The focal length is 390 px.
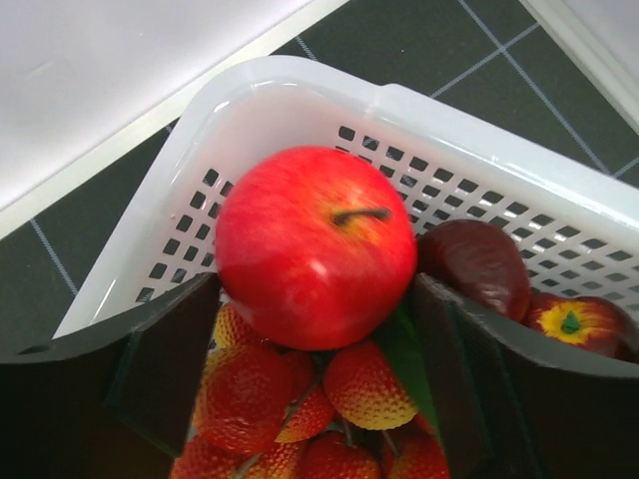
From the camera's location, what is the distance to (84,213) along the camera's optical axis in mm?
246

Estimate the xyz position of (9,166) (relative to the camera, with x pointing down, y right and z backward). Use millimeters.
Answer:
(-44, -190, -235)

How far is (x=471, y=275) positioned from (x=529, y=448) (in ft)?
0.252

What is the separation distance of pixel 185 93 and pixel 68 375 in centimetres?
23.2

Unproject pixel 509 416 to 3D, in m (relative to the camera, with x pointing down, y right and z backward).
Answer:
(0.033, 0.035, -0.072)

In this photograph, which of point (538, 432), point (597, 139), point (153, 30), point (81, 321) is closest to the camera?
point (538, 432)

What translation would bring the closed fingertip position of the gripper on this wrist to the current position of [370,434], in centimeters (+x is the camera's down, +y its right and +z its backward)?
(6.7, 2.4, -2.0)

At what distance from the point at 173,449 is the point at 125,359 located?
0.042 m

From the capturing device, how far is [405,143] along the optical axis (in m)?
0.141

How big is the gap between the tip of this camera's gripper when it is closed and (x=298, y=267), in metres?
0.038

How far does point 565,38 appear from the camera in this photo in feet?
0.869

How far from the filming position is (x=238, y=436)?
0.430 feet

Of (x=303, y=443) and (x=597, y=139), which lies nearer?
(x=303, y=443)

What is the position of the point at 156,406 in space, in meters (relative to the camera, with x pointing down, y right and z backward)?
(0.040, -0.039, -0.092)

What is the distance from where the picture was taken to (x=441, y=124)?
5.37 inches

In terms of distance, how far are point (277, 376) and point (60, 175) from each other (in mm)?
209

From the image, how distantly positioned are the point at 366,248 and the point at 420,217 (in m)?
0.060

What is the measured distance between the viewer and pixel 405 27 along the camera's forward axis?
260 mm

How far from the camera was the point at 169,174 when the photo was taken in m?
0.135

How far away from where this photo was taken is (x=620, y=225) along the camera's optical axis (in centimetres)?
13.4

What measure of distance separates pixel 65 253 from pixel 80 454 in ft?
0.692

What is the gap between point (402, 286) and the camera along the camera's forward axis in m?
0.129

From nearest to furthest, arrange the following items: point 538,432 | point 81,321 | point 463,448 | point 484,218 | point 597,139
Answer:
1. point 538,432
2. point 463,448
3. point 81,321
4. point 484,218
5. point 597,139

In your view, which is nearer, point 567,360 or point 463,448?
point 567,360

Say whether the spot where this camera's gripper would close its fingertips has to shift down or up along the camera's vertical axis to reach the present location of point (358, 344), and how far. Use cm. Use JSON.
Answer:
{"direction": "down", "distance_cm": 2.3}

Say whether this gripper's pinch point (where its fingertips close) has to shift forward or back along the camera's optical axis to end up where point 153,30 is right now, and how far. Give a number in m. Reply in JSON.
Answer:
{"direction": "forward", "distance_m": 0.071}

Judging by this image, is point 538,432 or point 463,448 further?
point 463,448
